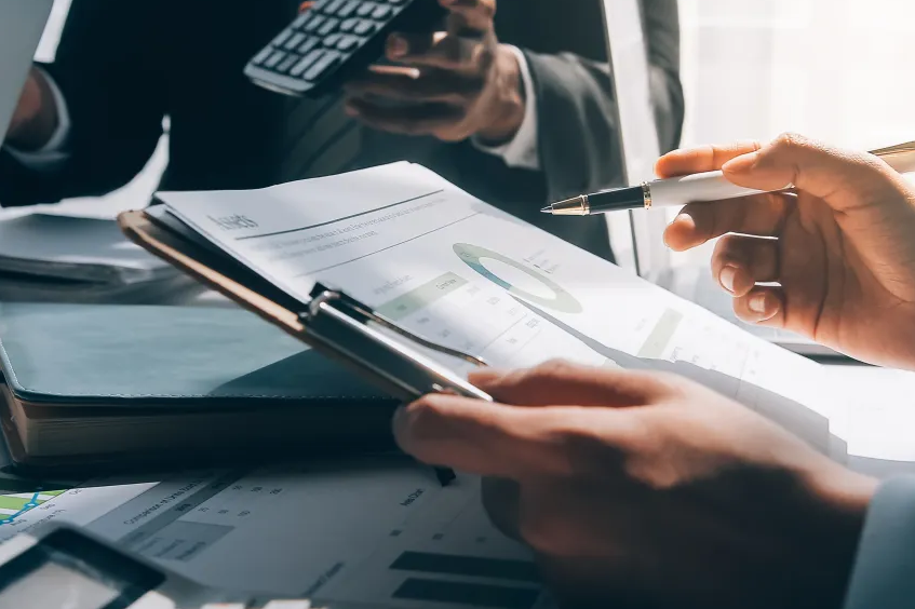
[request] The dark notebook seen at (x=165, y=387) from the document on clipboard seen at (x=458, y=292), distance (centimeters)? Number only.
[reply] 10
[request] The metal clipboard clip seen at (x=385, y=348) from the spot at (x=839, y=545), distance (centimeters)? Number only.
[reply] 13
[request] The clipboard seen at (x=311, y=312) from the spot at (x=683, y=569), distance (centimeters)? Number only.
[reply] 12
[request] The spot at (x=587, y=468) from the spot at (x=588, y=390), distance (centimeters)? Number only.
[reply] 3
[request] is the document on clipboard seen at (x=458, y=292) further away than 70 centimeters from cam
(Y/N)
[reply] N
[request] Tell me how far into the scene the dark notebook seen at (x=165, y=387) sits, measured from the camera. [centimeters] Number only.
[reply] 38
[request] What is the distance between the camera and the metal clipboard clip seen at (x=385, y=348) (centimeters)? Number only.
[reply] 31
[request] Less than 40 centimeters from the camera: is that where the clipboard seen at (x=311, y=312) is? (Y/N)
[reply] Y
